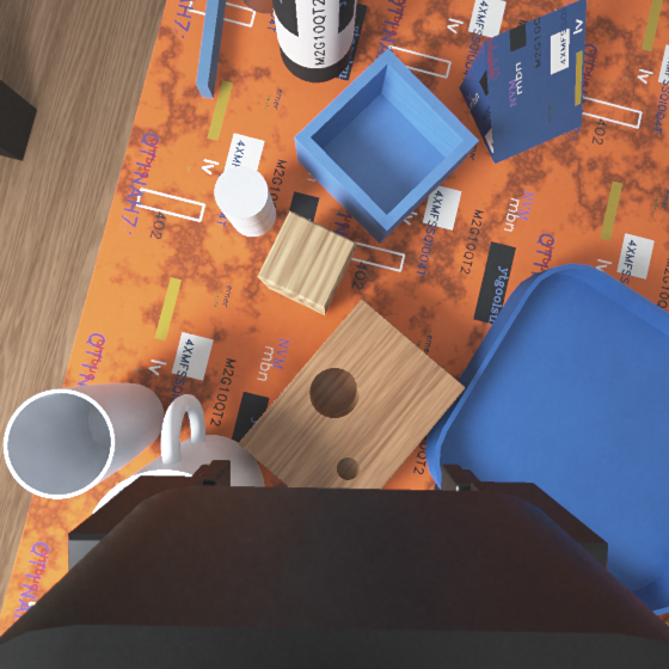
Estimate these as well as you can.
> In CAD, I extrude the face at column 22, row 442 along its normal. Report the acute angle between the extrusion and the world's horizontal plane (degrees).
0 deg
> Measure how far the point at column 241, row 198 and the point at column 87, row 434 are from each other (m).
0.20 metres
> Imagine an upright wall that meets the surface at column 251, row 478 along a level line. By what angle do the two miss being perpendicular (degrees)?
90 deg
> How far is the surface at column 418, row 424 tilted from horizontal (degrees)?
0 deg
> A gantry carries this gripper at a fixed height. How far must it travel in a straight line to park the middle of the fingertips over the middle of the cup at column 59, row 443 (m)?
0.15 metres
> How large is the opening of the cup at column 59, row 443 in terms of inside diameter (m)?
0.06 metres
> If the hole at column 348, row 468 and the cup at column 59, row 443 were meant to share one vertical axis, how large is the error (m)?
0.17 metres
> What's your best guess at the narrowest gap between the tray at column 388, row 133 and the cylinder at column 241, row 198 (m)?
0.04 metres
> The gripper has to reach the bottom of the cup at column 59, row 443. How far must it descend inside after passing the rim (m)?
0.06 metres
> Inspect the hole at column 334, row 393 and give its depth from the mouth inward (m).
0.02 metres
